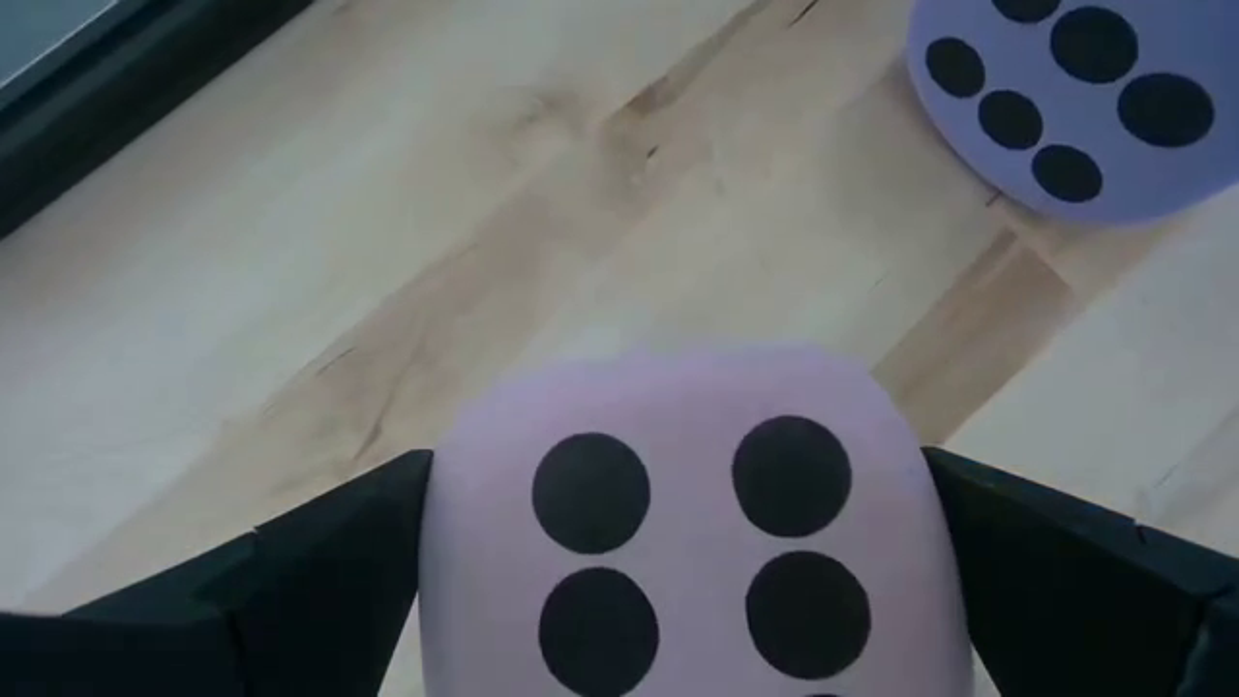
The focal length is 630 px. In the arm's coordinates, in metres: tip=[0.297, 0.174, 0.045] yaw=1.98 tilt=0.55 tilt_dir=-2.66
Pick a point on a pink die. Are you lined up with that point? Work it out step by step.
Pink die: at (686, 543)
Where the gripper would land: (681, 464)
Offset right in the picture ≈ -0.001 m
Offset up in the picture ≈ -0.009 m
Picture right, in the arm's axes = (cos(yaw), sin(yaw)) = (cos(1.98), sin(1.98)) = (-0.398, 0.917)
Picture up, in the arm's axes = (-sin(yaw), cos(yaw)) = (-0.917, -0.398)
Move = offset right × picture right + offset up × picture up = -0.001 × (-0.398, 0.917) + (-0.009) × (-0.917, -0.398) = (0.009, 0.003) m
Target = tip + move = (0.297, 0.174) + (0.009, 0.003) = (0.306, 0.177) m
Length of the move = √(0.009² + 0.003²) = 0.009 m
Lined up (within 0.02 m)? 0.009 < 0.02, so yes
